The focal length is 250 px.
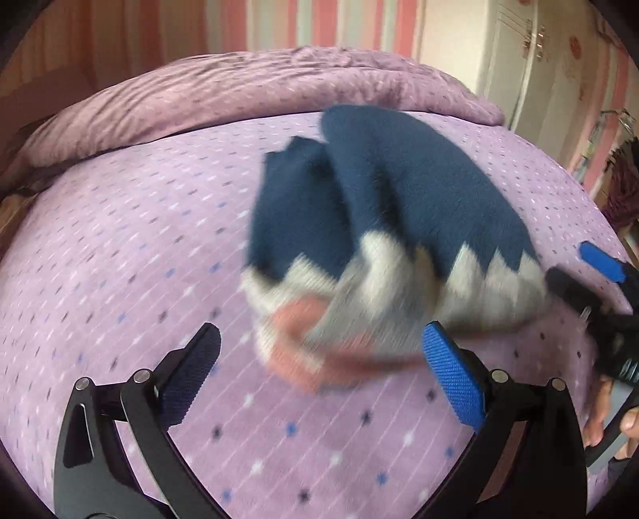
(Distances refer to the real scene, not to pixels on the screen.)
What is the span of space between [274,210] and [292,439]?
6.93 inches

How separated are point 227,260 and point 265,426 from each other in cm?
15.5

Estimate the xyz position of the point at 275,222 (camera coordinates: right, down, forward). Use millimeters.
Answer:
(-34, -27, 190)

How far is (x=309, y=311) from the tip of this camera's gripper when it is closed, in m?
0.01

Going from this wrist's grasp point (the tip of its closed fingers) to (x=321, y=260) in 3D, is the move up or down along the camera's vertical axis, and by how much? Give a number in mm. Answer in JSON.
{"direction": "up", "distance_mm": 32}

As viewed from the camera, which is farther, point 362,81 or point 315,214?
point 362,81

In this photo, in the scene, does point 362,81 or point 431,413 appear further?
point 362,81

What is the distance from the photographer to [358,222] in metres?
0.16

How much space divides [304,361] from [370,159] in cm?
17.7

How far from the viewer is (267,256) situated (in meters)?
0.17

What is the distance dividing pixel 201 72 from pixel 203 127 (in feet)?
0.62

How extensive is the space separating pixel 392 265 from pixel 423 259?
40 mm

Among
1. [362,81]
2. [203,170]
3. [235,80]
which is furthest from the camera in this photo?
[362,81]

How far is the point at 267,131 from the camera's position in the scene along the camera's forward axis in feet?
1.49

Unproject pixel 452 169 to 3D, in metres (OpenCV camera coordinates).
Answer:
(0.135, -0.089, 0.214)

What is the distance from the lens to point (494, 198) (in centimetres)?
19.1

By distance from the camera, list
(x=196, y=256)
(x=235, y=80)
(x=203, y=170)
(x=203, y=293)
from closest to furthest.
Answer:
(x=203, y=293) < (x=196, y=256) < (x=203, y=170) < (x=235, y=80)

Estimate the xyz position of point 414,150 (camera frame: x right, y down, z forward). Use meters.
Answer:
(0.100, -0.111, 0.229)

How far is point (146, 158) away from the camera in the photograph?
0.41m

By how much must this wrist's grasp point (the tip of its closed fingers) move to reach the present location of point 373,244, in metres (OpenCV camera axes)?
(0.032, -0.042, 0.011)

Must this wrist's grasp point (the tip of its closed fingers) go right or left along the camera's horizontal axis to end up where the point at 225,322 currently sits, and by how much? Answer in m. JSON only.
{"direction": "left", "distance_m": 0.077}

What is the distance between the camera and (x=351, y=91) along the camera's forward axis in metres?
0.52

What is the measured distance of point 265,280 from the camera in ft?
0.54

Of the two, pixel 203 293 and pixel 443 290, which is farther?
pixel 203 293

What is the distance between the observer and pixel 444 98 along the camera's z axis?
0.57m

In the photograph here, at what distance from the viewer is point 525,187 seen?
14.40 inches

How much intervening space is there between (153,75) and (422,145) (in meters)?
0.73
